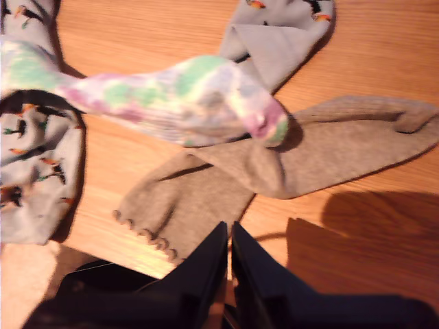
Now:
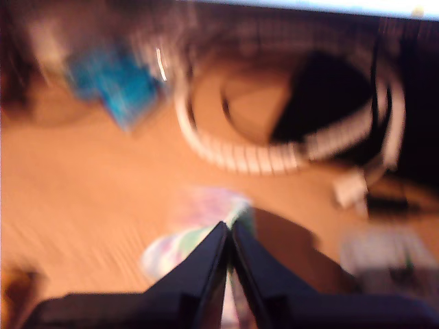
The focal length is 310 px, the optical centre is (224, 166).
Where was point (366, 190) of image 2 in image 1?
out of view
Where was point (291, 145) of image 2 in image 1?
out of view
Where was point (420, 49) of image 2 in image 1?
out of view
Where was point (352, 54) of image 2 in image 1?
out of view
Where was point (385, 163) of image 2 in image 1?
out of view
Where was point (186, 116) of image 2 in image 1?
out of view
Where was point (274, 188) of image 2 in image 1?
out of view
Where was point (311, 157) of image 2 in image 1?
out of view
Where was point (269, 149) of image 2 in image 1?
out of view
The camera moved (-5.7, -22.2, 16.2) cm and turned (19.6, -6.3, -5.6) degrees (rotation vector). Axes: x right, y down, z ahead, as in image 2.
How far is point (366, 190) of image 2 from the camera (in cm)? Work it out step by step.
Same point in image 1: out of view, so can't triangulate
Depth by eye ≈ 25.1 cm
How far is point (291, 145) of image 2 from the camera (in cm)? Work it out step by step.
Same point in image 1: out of view, so can't triangulate
Depth by eye ≈ 27.9 cm
